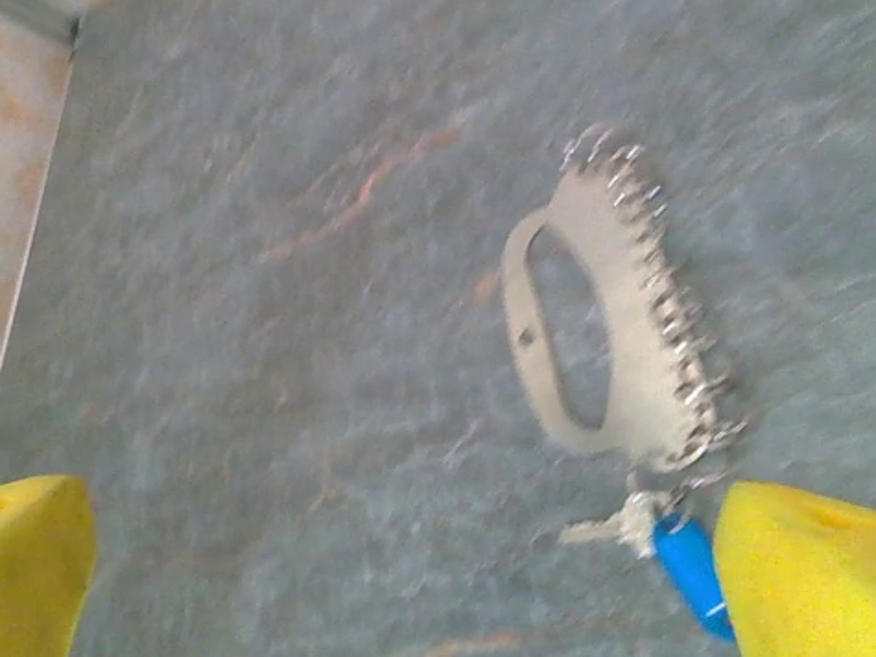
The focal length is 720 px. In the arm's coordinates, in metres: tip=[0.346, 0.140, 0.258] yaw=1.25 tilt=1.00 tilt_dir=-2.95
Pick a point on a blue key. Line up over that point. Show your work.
Blue key: pixel (681, 547)
Where the gripper would land: (794, 516)
Offset right in the picture ≈ -0.043 m
Offset up in the picture ≈ -0.011 m
Picture right, in the arm's axes = (cos(yaw), sin(yaw)) = (cos(1.25), sin(1.25)) = (0.315, 0.949)
Picture up, in the arm's axes = (-sin(yaw), cos(yaw)) = (-0.949, 0.315)
Move = offset right × picture right + offset up × picture up = -0.043 × (0.315, 0.949) + (-0.011) × (-0.949, 0.315) = (-0.003, -0.044) m
Goal = tip + move = (0.346, 0.140) + (-0.003, -0.044) = (0.343, 0.096) m
Length of the move = √((-0.003)² + (-0.044)²) = 0.044 m
Already lined up (within 0.02 m)? 0.044 ≥ 0.02, so no
